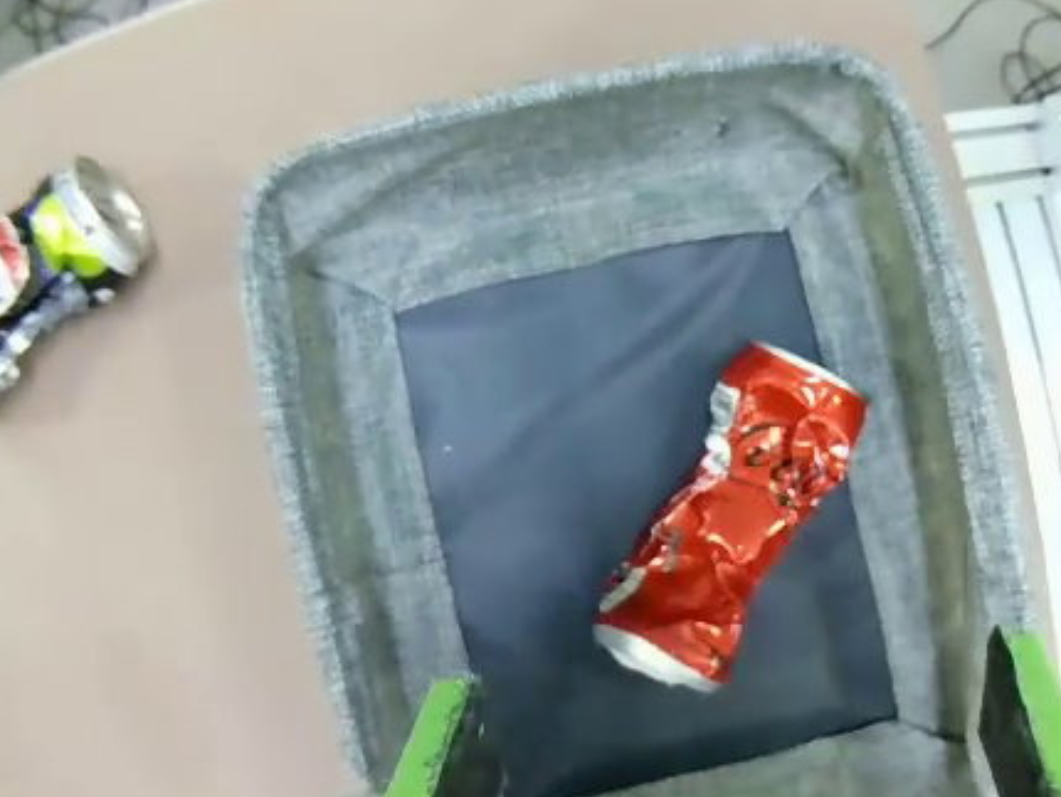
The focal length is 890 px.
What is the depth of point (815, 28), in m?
0.354
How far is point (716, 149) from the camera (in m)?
0.324
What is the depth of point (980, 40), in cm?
121.8
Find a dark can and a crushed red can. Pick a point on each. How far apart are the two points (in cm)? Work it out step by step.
Dark can: at (65, 252), depth ~ 30.4 cm
Crushed red can: at (783, 415), depth ~ 29.9 cm
Difference in the image plane ~ 27.6 cm
Depth difference = 30.4 - 29.9 = 0.5 cm
Distance = sqrt(difference in the image plane**2 + depth difference**2) = sqrt(27.6**2 + 0.5**2) = 27.6 cm
